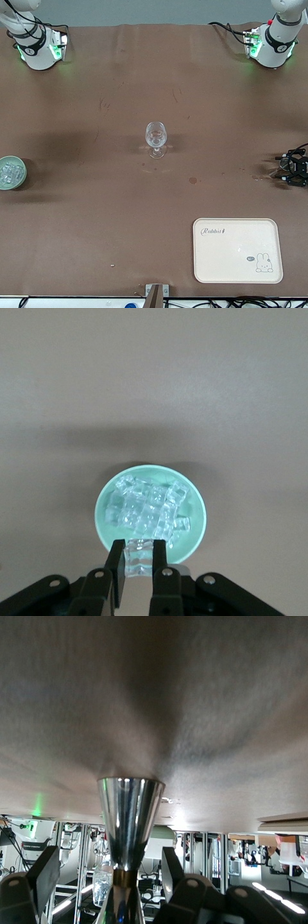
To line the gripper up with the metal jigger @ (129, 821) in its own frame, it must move 39 mm up.
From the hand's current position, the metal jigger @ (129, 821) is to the right.
